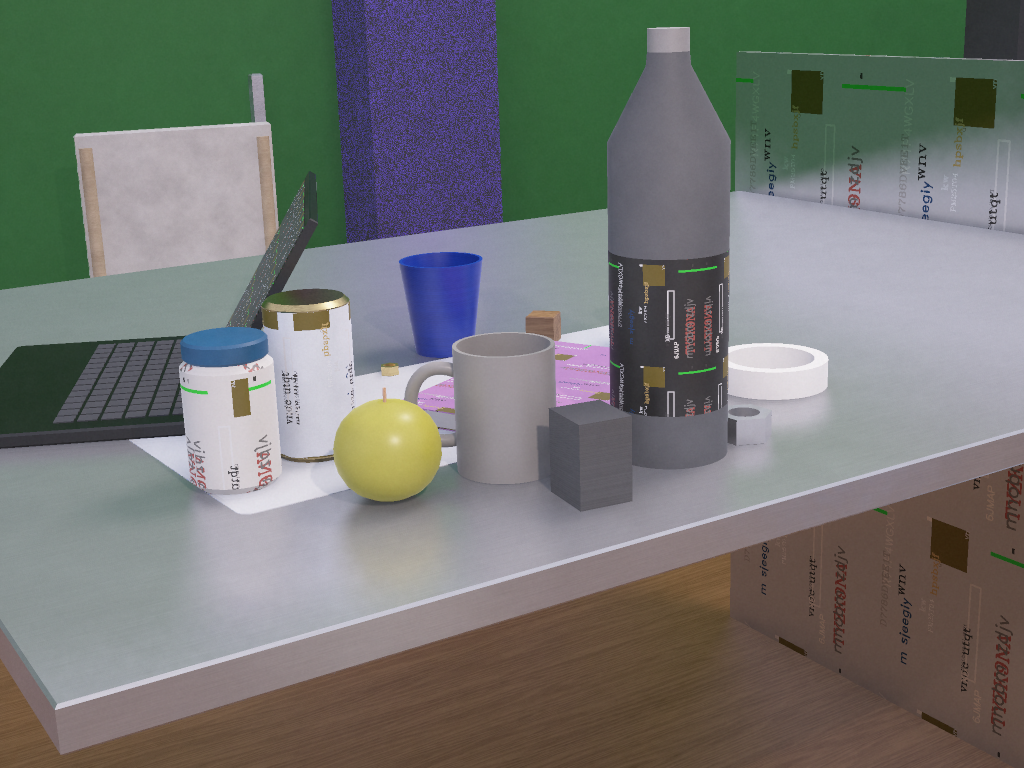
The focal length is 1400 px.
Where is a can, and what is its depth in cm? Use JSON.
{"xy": [310, 369], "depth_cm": 103.8}
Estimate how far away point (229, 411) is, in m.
0.98
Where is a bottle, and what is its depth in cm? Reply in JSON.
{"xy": [670, 262], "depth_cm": 98.1}
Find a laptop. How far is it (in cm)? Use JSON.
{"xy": [130, 369], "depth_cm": 129.3}
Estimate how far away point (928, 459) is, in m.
1.03
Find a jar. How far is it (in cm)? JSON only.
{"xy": [230, 410], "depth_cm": 97.7}
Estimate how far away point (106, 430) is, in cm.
112.5
